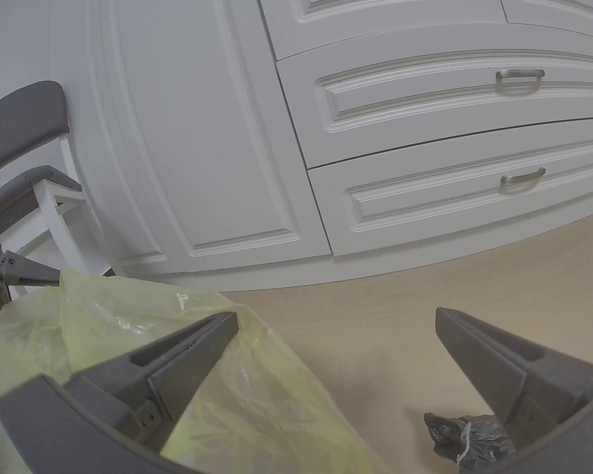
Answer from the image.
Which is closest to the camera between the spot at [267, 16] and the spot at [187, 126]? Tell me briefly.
Pretty sure it's the spot at [267, 16].
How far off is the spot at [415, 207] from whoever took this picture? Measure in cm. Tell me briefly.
Looks like 33.7 centimeters.
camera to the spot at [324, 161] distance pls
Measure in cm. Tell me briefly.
Close to 33.1 centimeters.
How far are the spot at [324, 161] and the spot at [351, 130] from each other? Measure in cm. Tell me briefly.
Just about 6.7 centimeters.
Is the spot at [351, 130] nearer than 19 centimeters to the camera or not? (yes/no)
No
